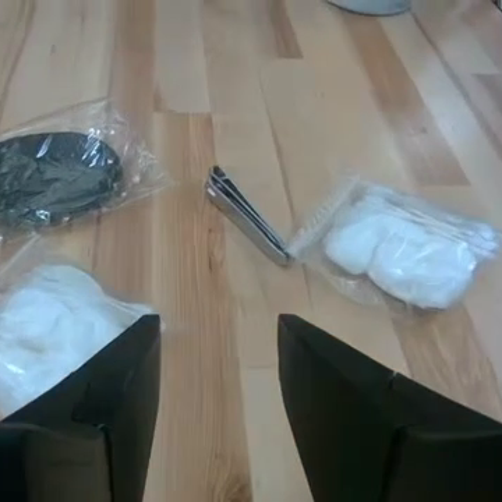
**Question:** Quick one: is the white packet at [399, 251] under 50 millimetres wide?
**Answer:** no

